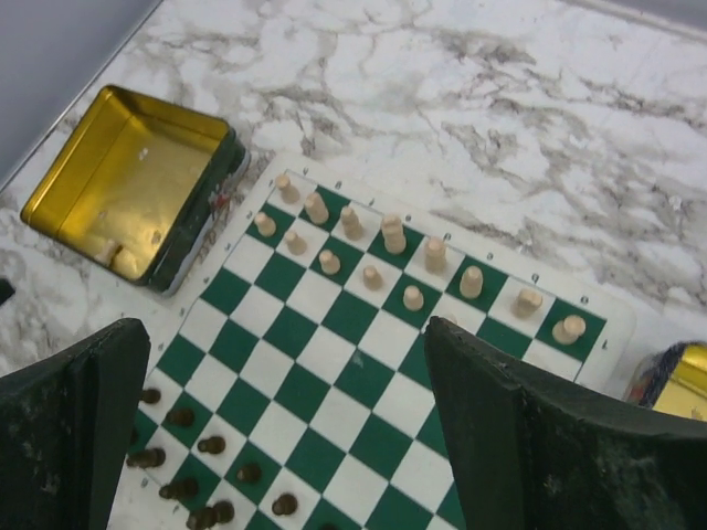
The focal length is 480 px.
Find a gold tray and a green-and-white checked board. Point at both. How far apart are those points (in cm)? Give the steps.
Gold tray: at (107, 203), depth ≈ 51.0 cm
Green-and-white checked board: at (293, 363), depth ≈ 40.1 cm
Offset in the image plane ≈ 24.9 cm
Depth offset = 51.0 - 40.1 = 10.9 cm
Straight-line distance = sqrt(offset in the image plane^2 + depth offset^2) = sqrt(24.9^2 + 10.9^2) = 27.2 cm
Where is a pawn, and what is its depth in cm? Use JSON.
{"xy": [264, 221], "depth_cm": 42.9}
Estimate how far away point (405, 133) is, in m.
0.45
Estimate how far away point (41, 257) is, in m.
0.52
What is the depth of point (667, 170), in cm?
37.3
